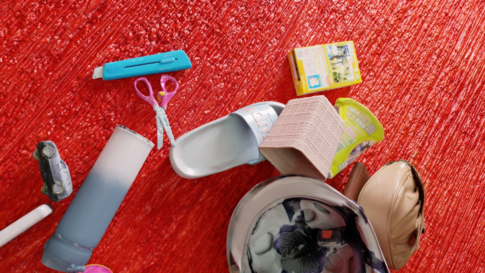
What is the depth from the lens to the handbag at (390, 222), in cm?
63.4
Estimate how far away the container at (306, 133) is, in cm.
56.1
